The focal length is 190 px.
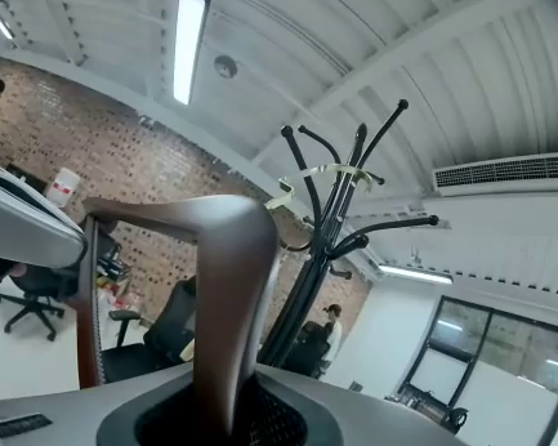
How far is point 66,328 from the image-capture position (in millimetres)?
1234

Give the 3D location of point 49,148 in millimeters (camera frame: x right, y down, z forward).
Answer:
(-3417, -1427, 1739)

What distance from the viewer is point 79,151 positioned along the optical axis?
6.770ft

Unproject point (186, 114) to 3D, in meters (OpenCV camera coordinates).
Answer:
(-1.572, -2.091, 3.230)

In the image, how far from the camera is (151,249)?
2.757 metres

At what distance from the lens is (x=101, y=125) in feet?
7.546

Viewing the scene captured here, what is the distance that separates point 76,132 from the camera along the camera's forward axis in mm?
2038

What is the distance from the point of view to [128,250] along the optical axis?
8.260ft

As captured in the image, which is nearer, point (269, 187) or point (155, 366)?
point (155, 366)

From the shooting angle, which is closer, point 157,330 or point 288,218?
point 157,330

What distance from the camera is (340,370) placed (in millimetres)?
4880

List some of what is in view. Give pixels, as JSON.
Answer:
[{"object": "stand", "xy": [329, 227]}, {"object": "hanger", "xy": [294, 304]}]

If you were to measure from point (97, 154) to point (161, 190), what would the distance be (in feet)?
4.099

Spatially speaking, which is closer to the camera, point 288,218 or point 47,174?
point 47,174

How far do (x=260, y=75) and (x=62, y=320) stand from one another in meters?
4.084

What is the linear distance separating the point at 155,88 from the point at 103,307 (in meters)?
3.516

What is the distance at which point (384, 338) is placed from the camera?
484.5 cm

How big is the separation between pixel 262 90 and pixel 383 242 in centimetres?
415.7
